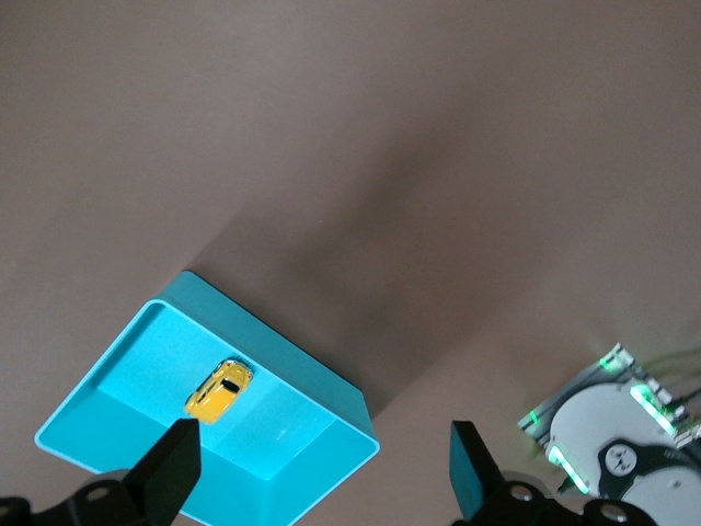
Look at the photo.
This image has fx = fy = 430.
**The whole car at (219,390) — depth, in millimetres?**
Roughly 533 millimetres from the viewpoint.

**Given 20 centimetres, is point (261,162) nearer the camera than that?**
No.

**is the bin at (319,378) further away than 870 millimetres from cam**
No.

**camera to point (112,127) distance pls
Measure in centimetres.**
Somewhere near 44.1 centimetres.

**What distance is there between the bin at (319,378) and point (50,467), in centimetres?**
They're about 42.7 centimetres apart.

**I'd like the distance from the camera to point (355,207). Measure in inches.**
The depth is 19.6 inches.

